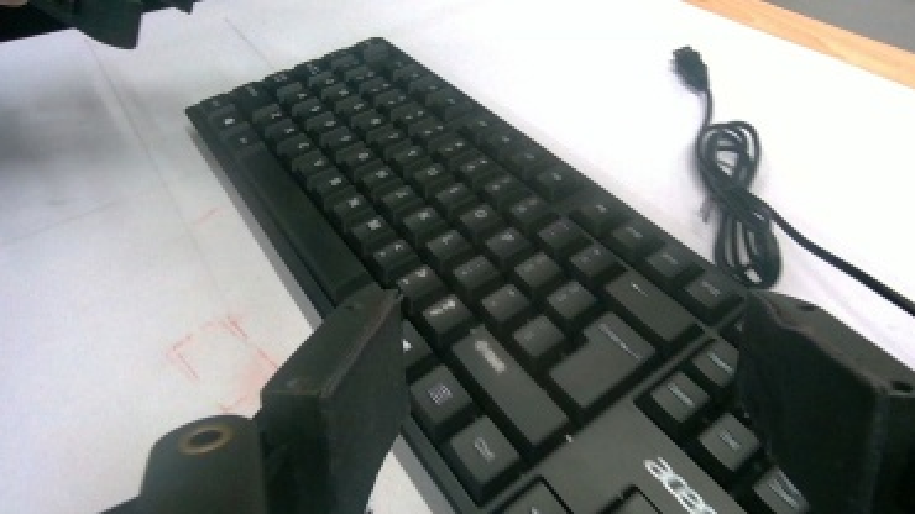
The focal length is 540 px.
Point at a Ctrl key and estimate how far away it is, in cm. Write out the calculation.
Location: (483, 455)
Opposite edges: (460, 431), (501, 484)
Apparent size = √((501 − 460)² + (484 − 431)²) = 67 px
Actual size ≈ 2.0 cm
Distance from the camera = focal length × actual size / apparent size = 540 × 2.0 / 67 = 16.1 cm
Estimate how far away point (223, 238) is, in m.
0.25
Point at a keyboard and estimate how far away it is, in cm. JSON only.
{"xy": [617, 490], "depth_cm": 15.2}
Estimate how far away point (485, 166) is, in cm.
24.4
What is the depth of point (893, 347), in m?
0.20
